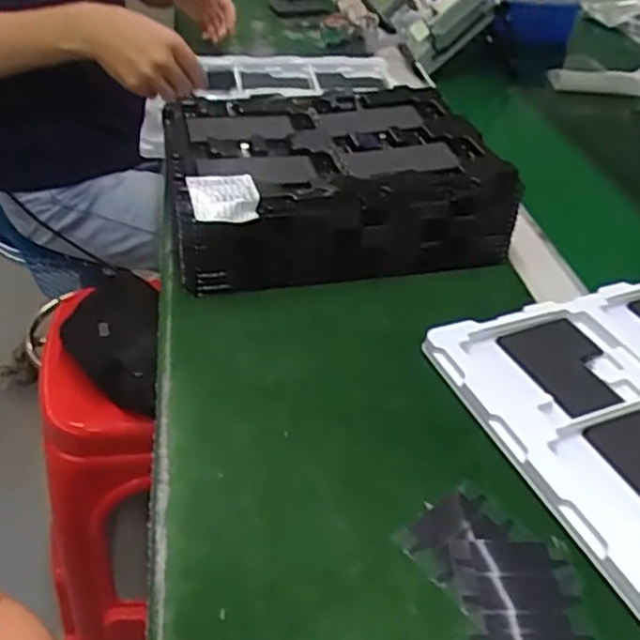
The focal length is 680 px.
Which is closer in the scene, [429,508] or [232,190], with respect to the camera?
[429,508]

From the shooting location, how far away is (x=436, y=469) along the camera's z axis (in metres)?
0.417

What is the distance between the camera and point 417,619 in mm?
342

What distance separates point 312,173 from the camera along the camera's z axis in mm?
565

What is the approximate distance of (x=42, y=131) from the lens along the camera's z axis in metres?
1.026

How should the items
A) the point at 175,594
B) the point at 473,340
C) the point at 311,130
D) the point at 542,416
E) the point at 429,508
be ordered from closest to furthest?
the point at 175,594
the point at 429,508
the point at 542,416
the point at 473,340
the point at 311,130

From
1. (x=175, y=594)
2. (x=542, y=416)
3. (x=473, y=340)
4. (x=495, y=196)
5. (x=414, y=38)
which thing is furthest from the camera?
(x=414, y=38)

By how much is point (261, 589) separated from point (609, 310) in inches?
14.01

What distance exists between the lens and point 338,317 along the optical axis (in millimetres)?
541

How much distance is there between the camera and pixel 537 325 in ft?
1.736

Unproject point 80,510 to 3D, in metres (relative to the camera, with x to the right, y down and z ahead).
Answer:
(-0.290, 0.231, 0.820)

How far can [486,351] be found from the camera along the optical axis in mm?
499

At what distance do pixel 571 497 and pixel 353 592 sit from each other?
139 mm

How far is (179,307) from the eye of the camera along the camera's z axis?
52.3 centimetres

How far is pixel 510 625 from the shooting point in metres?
0.342

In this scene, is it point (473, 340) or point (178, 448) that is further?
point (473, 340)

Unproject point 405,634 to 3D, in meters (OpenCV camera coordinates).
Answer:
(0.042, 0.156, 0.335)

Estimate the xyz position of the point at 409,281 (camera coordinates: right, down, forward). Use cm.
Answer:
(7.7, -3.3, 58.3)

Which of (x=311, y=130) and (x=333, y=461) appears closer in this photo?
(x=333, y=461)

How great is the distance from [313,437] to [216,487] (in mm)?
72

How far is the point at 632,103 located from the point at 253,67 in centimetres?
56.4

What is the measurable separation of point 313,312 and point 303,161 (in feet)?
0.441

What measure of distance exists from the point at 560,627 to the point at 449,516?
80 mm
